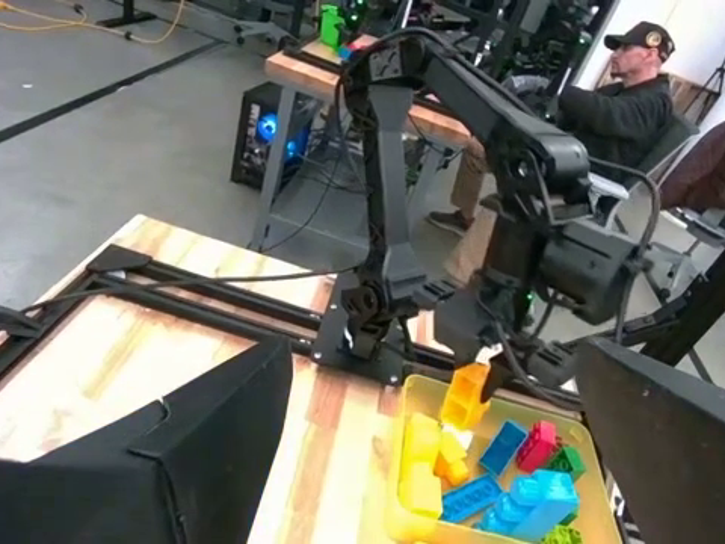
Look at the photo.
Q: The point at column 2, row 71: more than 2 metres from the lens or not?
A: Yes
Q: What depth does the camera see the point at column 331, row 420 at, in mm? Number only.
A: 606
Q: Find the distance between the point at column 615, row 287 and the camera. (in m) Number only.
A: 0.391
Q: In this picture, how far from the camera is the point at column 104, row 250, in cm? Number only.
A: 71.1
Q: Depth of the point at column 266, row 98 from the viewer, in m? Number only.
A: 2.472
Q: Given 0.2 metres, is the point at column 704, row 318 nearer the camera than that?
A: No
